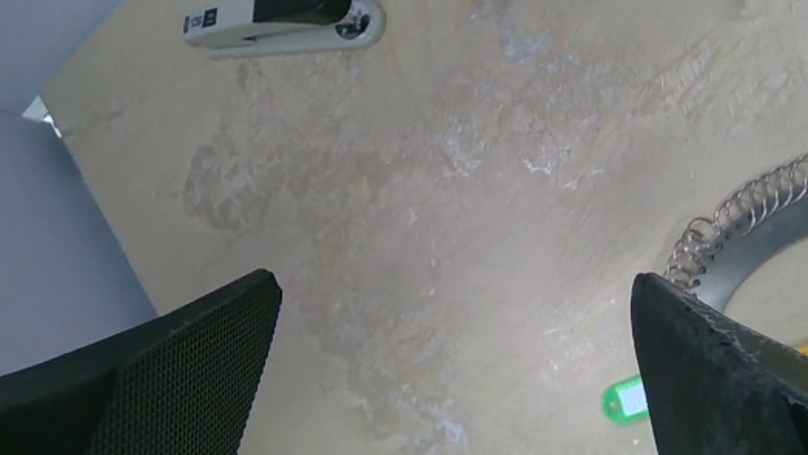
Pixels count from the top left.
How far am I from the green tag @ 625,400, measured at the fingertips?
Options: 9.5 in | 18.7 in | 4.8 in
9.5 in
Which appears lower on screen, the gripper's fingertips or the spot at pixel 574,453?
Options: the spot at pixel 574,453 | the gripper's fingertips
the spot at pixel 574,453
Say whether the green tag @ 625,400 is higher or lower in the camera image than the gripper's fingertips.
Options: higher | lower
lower
